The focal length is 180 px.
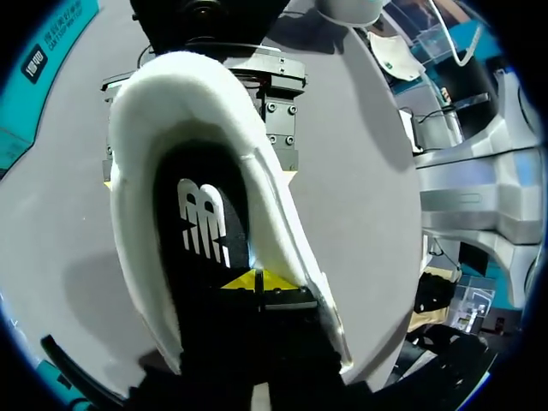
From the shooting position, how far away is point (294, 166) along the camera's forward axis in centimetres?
10.8

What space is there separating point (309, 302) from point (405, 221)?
27.2 cm

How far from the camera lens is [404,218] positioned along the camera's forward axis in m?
0.235

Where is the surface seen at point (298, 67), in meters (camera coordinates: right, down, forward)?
(0.018, -0.084, 0.086)

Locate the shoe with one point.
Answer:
[129,206]

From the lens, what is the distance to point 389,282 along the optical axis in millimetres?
222

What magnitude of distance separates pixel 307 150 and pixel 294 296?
147 millimetres

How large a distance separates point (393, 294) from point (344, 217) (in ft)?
0.640

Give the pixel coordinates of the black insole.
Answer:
[201,226]

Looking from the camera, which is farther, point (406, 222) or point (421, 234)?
point (421, 234)

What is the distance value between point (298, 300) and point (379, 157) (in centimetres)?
23.6

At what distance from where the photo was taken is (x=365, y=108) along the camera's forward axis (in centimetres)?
21.4

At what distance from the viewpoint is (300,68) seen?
8.6cm

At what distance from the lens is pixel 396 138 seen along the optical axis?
238 millimetres

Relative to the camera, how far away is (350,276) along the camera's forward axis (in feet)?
0.635

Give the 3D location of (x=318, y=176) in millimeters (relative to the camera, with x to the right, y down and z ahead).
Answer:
(53, -29, 181)

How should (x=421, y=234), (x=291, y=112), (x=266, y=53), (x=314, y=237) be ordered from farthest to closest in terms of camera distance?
(x=421, y=234)
(x=314, y=237)
(x=291, y=112)
(x=266, y=53)

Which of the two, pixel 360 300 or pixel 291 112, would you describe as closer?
pixel 291 112

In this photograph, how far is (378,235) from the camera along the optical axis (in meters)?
0.211
